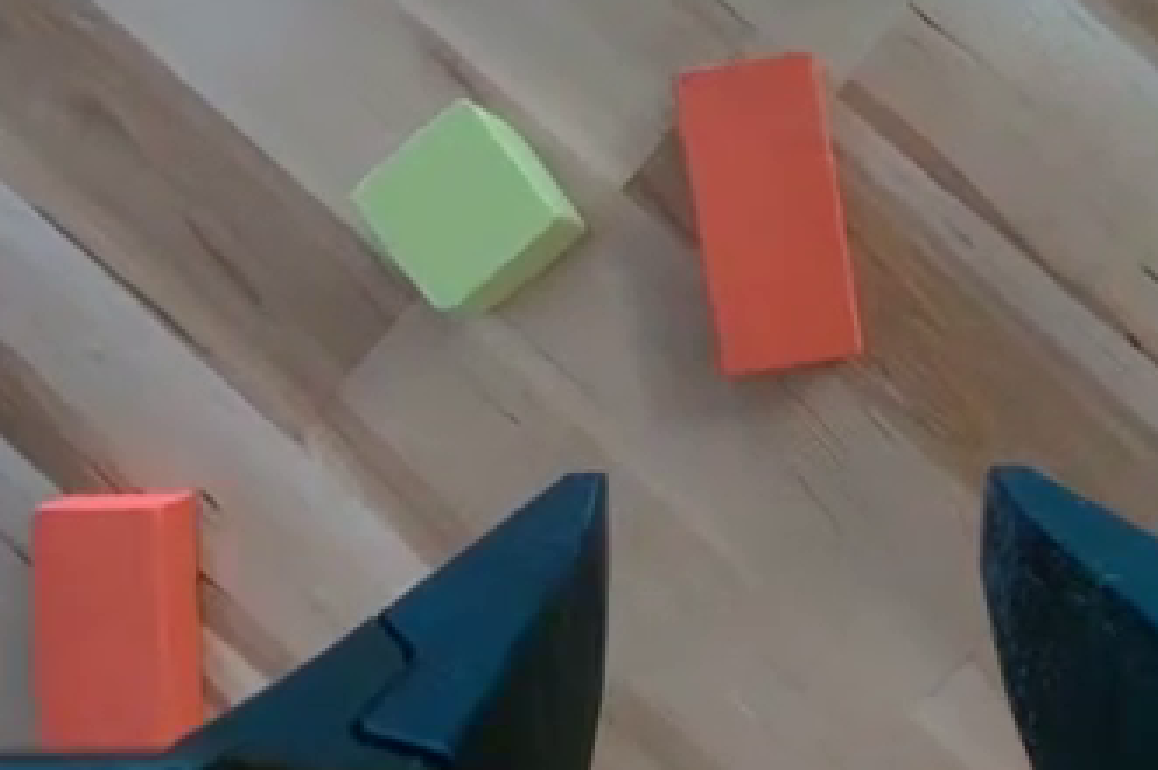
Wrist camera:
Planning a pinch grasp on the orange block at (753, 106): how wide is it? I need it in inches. About 1.1 in.
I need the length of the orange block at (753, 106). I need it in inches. 2.4 in end to end.
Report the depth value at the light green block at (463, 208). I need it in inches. I'd estimate 8.4 in.
